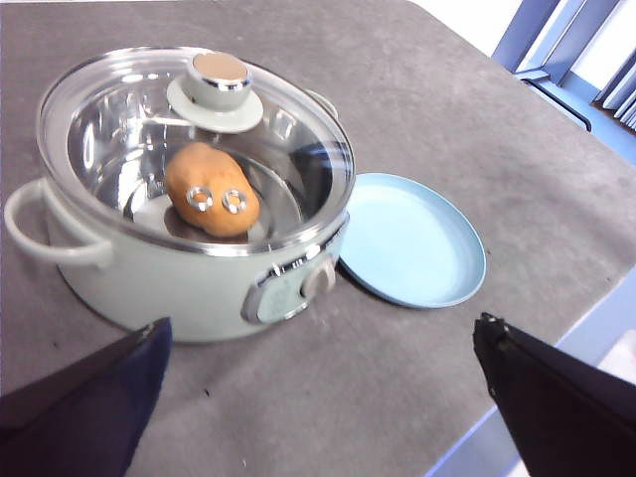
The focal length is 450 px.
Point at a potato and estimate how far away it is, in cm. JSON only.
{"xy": [211, 189], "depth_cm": 37.0}
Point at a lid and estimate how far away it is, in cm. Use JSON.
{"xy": [199, 149], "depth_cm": 39.7}
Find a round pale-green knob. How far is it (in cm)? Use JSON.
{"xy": [220, 79], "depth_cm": 31.5}
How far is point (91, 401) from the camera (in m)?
0.093
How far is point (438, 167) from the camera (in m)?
0.677
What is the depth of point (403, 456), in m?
0.378
